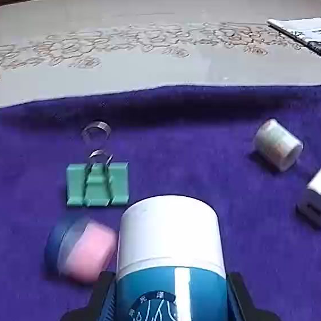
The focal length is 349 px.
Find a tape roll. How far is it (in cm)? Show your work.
Location: (278, 145)
Endpoints: (258, 129), (295, 161)
Span in pixels = √((295 - 258)² + (161 - 129)²) = 49 px
True span ≈ 3.9 cm
Distance from the camera = focal length × true span / span in pixels = 349 × 3.9 / 49 = 27.8 cm
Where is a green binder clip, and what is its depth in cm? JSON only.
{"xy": [97, 184], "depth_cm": 23.0}
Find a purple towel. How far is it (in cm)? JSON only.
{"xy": [265, 244], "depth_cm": 22.5}
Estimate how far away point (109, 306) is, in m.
0.10
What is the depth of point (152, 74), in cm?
36.1
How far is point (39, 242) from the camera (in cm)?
21.1
